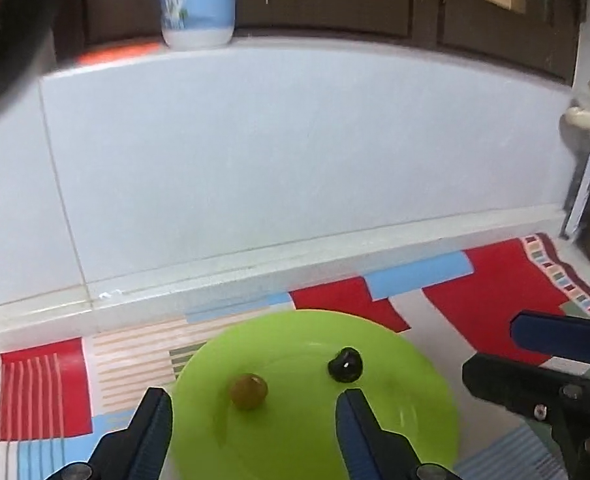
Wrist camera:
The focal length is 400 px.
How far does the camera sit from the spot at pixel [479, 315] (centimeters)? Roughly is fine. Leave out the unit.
41
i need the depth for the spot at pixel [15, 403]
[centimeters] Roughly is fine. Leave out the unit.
26
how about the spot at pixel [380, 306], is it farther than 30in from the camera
nope
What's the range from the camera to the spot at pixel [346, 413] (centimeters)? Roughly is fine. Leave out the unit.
11
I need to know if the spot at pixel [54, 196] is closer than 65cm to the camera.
yep
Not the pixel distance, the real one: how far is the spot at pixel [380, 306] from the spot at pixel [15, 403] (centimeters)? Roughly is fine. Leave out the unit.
37
